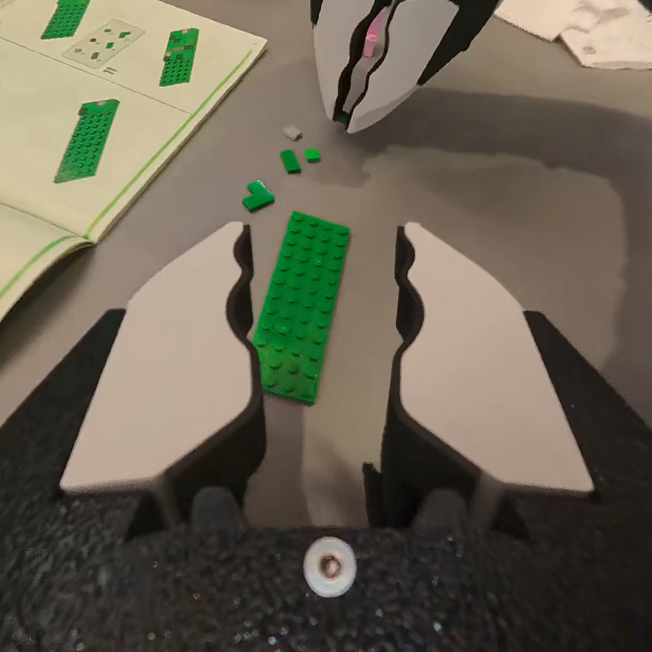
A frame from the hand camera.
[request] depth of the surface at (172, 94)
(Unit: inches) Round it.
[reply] 10
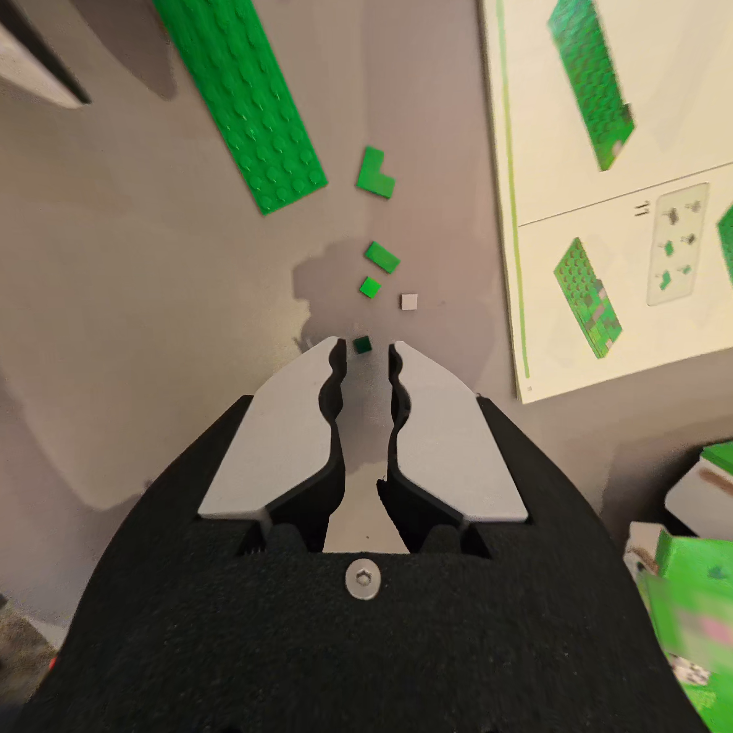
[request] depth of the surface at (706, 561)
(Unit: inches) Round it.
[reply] 6
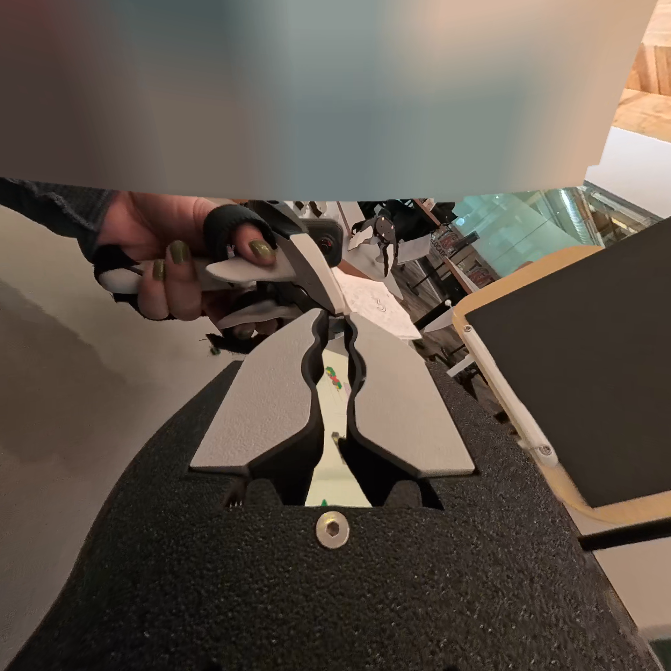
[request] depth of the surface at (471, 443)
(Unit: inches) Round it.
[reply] 3
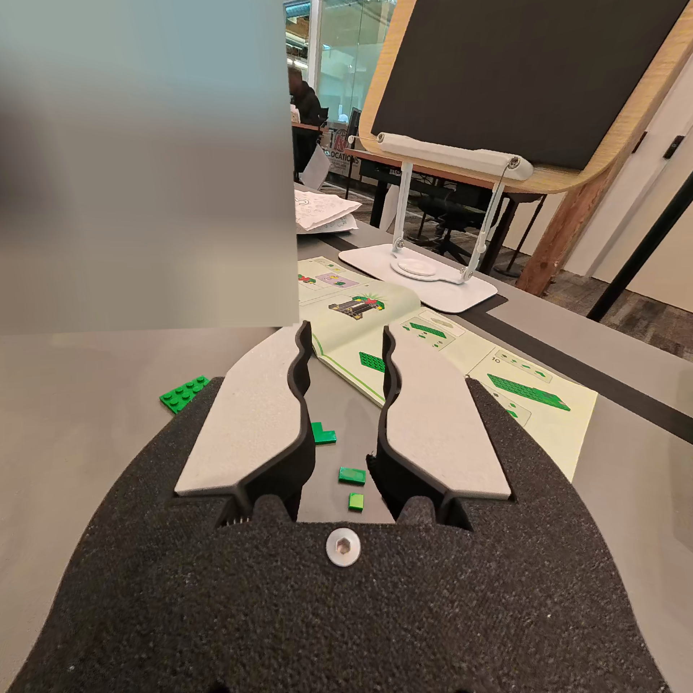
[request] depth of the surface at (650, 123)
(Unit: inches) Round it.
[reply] 93
